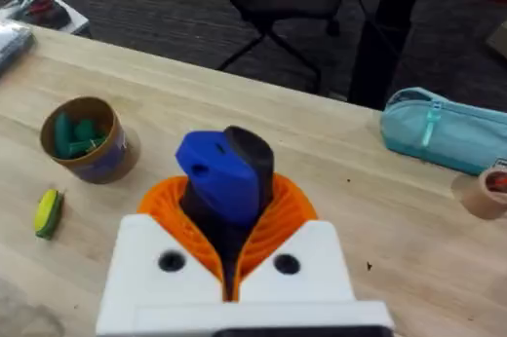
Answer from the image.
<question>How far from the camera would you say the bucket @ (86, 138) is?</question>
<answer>67.8 cm.</answer>
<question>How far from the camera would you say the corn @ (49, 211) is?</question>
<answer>63.6 cm.</answer>
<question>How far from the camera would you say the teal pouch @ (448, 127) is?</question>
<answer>54.4 cm.</answer>
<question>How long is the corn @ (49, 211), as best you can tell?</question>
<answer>It's 9.1 cm long.</answer>
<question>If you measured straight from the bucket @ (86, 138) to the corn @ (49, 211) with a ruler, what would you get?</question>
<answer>15.0 cm or so.</answer>
